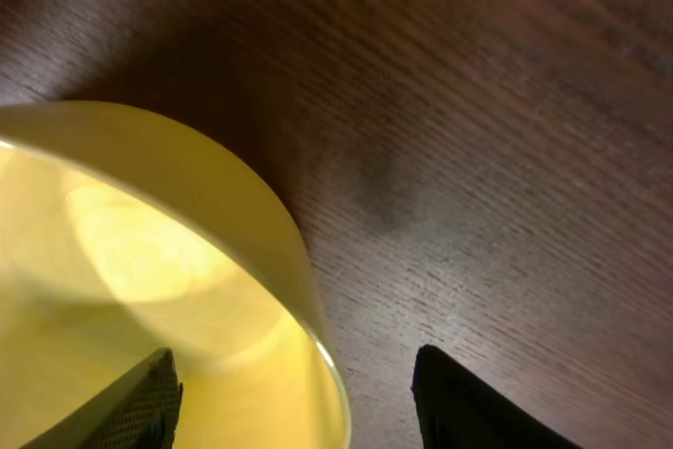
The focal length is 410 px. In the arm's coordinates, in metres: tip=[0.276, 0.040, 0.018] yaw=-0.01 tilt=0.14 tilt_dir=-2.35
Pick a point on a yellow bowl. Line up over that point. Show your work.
Yellow bowl: at (101, 241)
Spot straight below the gripper: (308, 285)
Offset right in the image ≈ -0.059 m
Offset up in the image ≈ 0.013 m
Image right, in the arm's axes = (cos(yaw), sin(yaw)) = (cos(-0.01), sin(-0.01)) = (1.000, -0.010)
Image up, in the arm's axes = (-sin(yaw), cos(yaw)) = (0.010, 1.000)
Move = offset right × image right + offset up × image up = -0.059 × (1.000, -0.010) + 0.013 × (0.010, 1.000) = (-0.059, 0.014) m
New position = tip + move = (0.276, 0.040) + (-0.059, 0.014) = (0.217, 0.054) m
Distance to move = √((-0.059)² + 0.014²) = 0.061 m
Lined up to begin with (within 0.02 m)? 0.061 ≥ 0.02, so no
